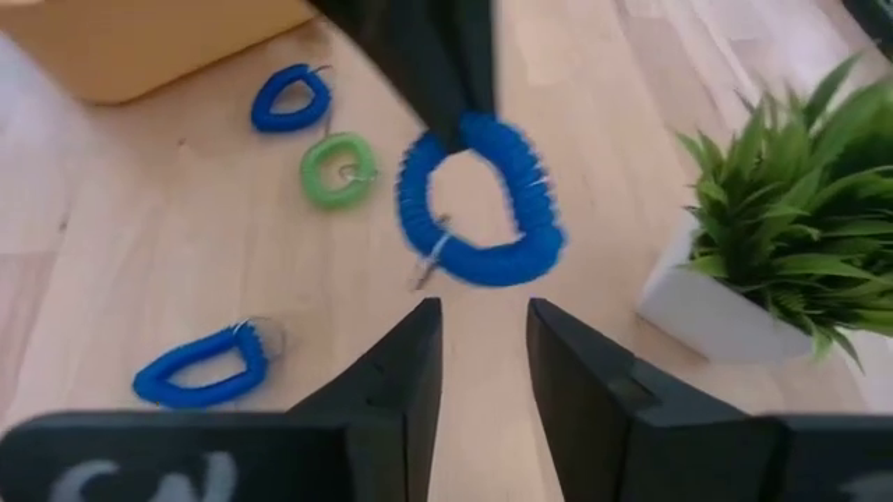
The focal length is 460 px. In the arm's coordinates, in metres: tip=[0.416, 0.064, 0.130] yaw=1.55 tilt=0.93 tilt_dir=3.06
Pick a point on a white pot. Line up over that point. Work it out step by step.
White pot: pixel (689, 306)
Where the gripper would land: (443, 433)
Gap right in the image ≈ 0.111 m
Gap up in the image ≈ 0.049 m
Image right, in the arm's axes = (cos(yaw), sin(yaw)) = (cos(1.55), sin(1.55)) = (0.021, 1.000)
Image up, in the arm's axes = (-sin(yaw), cos(yaw)) = (-1.000, 0.021)
Move = gap right × image right + gap up × image up = 0.111 × (0.021, 1.000) + 0.049 × (-1.000, 0.021) = (-0.047, 0.112) m
Target = tip + move = (0.416, 0.064) + (-0.047, 0.112) = (0.369, 0.176) m
Distance to move = √((-0.047)² + 0.112²) = 0.121 m
Already lined up (within 0.02 m)? 0.121 ≥ 0.02, so no
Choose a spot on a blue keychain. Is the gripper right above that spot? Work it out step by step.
Blue keychain: pixel (156, 389)
Where the gripper would land: (443, 433)
Gap right in the image ≈ -0.129 m
Gap up in the image ≈ 0.012 m
Image right, in the arm's axes = (cos(yaw), sin(yaw)) = (cos(1.55), sin(1.55)) = (0.021, 1.000)
Image up, in the arm's axes = (-sin(yaw), cos(yaw)) = (-1.000, 0.021)
Move = gap right × image right + gap up × image up = -0.129 × (0.021, 1.000) + 0.012 × (-1.000, 0.021) = (-0.015, -0.129) m
Target = tip + move = (0.416, 0.064) + (-0.015, -0.129) = (0.401, -0.065) m
Distance to move = √((-0.015)² + (-0.129)²) = 0.130 m
Lined up (within 0.02 m)? 0.130 ≥ 0.02, so no
